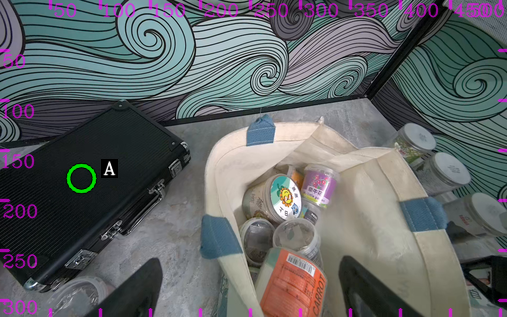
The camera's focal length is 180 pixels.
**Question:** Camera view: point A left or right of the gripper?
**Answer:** Left.

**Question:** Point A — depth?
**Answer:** Around 30.8 centimetres.

